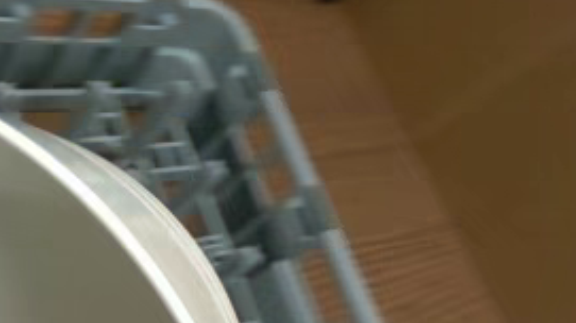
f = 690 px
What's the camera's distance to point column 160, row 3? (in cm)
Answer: It's 41.1 cm away.
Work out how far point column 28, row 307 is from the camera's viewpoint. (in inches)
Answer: That's 5.5 in.
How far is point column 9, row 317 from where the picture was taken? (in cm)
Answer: The camera is 14.1 cm from point column 9, row 317.
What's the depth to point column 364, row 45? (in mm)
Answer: Maybe 718 mm.
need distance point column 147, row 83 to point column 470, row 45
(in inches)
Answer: Somewhere around 12.6 in.
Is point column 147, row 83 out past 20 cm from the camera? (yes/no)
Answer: yes
